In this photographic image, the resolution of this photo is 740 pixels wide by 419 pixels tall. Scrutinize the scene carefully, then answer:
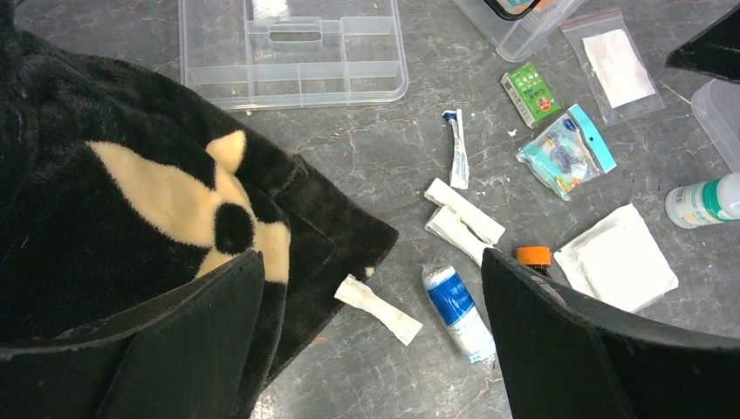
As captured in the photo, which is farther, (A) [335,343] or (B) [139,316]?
(A) [335,343]

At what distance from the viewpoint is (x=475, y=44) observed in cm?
40.9

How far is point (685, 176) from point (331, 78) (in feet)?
1.334

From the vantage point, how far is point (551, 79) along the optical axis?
0.416 metres

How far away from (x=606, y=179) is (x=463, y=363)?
0.249 meters

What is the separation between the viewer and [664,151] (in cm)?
42.2

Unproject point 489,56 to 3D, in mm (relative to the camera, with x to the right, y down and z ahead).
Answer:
(124, -168, 409)

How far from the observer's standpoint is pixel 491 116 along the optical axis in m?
0.395

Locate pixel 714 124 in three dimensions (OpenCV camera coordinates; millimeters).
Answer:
(395, -101, 435)

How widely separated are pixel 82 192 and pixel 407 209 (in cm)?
26.0

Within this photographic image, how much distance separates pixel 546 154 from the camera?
1.230 feet

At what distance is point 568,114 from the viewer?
0.392m

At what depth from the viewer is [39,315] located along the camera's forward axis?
13.3 centimetres

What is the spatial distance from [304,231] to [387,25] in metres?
0.230

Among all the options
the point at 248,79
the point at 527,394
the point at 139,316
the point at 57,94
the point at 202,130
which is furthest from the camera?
the point at 248,79

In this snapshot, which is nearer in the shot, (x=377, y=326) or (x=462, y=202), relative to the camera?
(x=377, y=326)

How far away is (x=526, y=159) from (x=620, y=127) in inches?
5.19

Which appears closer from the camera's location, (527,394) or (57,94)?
(527,394)

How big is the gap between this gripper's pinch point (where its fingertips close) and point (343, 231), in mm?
190

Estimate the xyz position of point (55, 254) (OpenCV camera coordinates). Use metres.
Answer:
(-0.119, 0.016, 0.138)

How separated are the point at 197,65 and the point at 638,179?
46.9 cm

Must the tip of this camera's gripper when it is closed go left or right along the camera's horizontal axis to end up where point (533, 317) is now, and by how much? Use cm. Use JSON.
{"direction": "right", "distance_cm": 4.3}

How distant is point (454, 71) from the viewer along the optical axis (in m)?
0.398

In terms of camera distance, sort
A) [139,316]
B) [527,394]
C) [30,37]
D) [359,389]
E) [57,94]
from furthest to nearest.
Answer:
[359,389] → [30,37] → [57,94] → [527,394] → [139,316]

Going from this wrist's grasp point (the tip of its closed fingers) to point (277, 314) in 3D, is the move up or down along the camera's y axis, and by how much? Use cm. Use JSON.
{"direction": "down", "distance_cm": 4.5}

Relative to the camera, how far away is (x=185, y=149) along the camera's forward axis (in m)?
0.214

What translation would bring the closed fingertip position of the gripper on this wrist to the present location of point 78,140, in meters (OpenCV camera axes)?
(-0.120, -0.047, 0.003)
